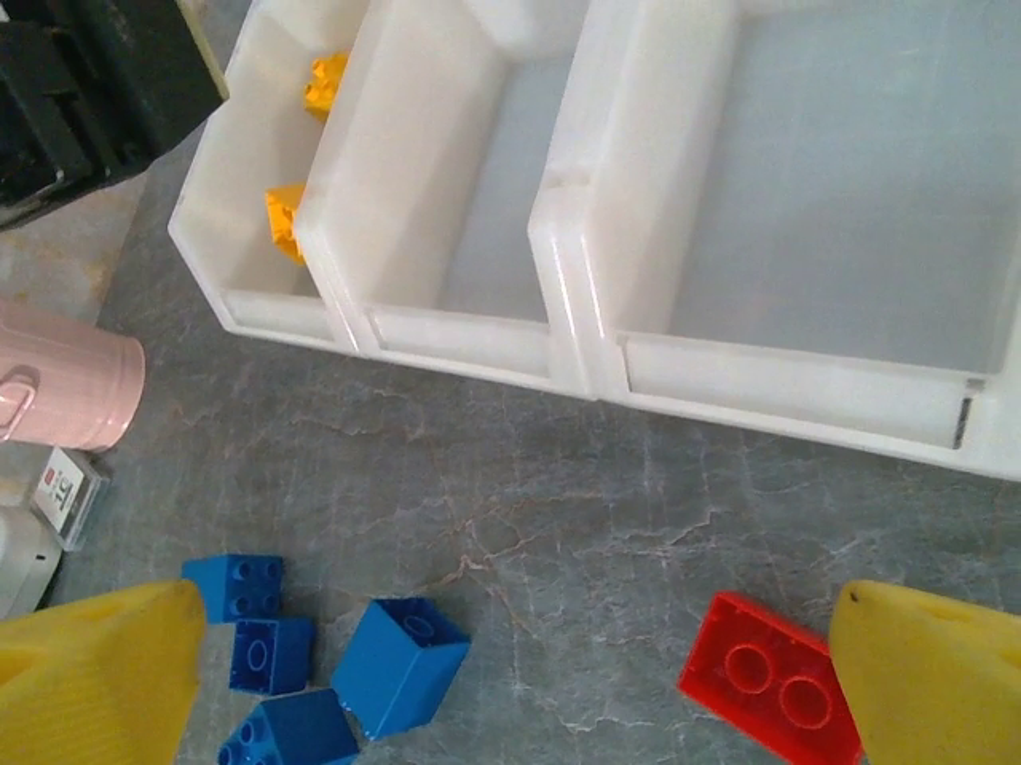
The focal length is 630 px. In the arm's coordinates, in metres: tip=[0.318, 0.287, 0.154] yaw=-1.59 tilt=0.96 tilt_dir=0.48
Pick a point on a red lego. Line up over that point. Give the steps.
Red lego: at (766, 678)
Spot straight below the gripper: (735, 607)
Error right in the picture ≈ 0.006 m
Error up in the picture ≈ -0.019 m
Picture right, in the arm's axes = (cos(yaw), sin(yaw)) = (cos(-1.59), sin(-1.59)) = (-0.019, -1.000)
Picture up, in the arm's axes = (-sin(yaw), cos(yaw)) = (1.000, -0.019)
Move = error right × picture right + error up × picture up = 0.006 × (-0.019, -1.000) + (-0.019) × (1.000, -0.019) = (-0.019, -0.006) m
New position = tip + move = (0.318, 0.287) + (-0.019, -0.006) = (0.299, 0.281) m
Length of the move = √((-0.019)² + (-0.006)²) = 0.01992 m
Already lined up (within 0.02 m)? 0.01992 < 0.02, so yes
